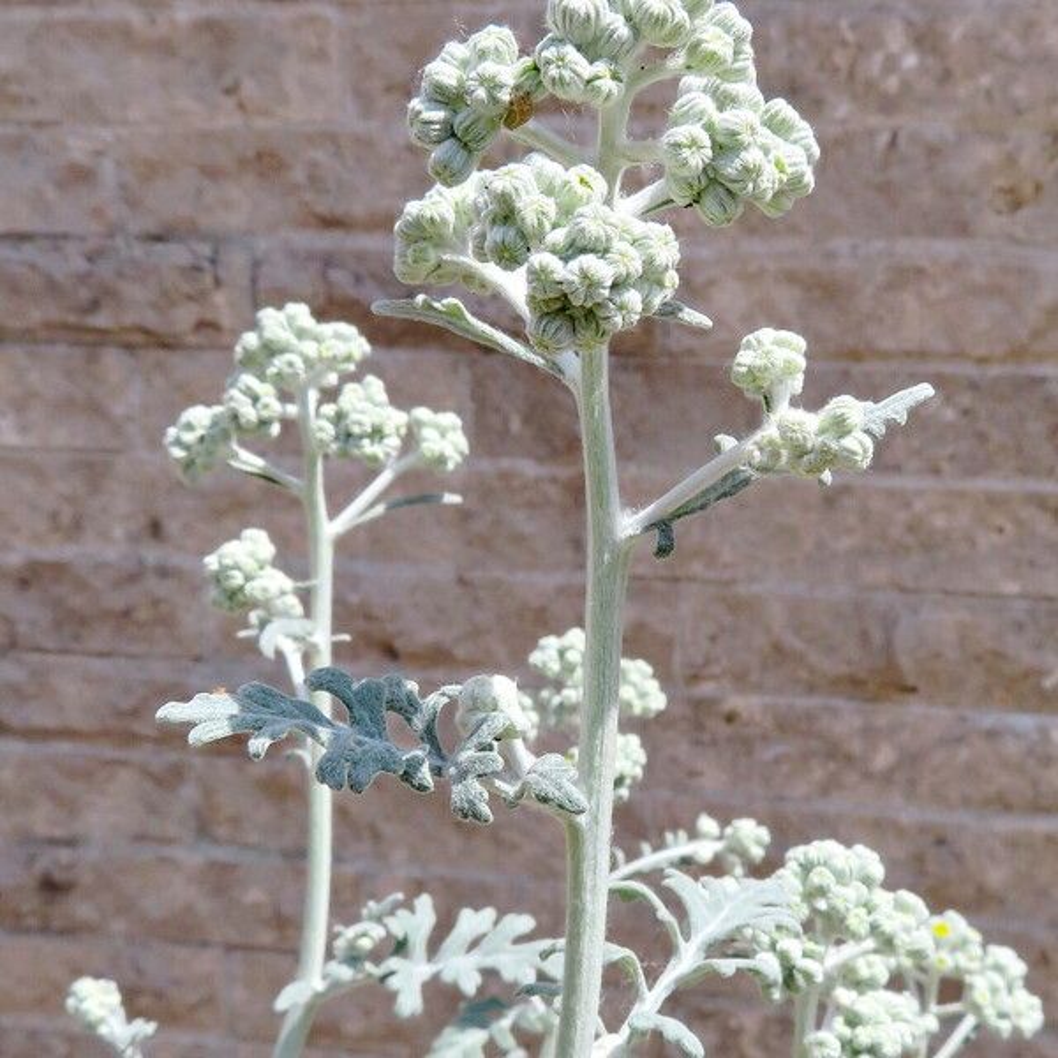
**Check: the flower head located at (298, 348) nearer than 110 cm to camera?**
Yep.

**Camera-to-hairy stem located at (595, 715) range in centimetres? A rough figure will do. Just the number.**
50

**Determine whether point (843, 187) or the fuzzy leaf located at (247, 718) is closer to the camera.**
fuzzy leaf located at (247, 718)

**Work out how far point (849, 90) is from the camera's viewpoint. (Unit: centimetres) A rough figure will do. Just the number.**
87

